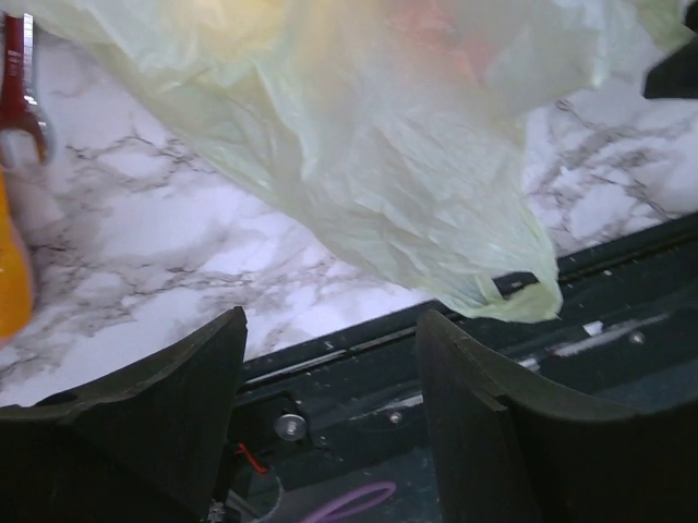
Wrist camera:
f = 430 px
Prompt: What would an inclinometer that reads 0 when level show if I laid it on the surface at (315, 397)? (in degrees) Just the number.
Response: 2

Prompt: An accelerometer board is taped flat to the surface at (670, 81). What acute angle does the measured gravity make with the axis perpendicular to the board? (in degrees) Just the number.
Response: 52

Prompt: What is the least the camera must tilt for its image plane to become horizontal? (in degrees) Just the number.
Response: 18

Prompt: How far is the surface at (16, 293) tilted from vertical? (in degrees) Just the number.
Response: 22

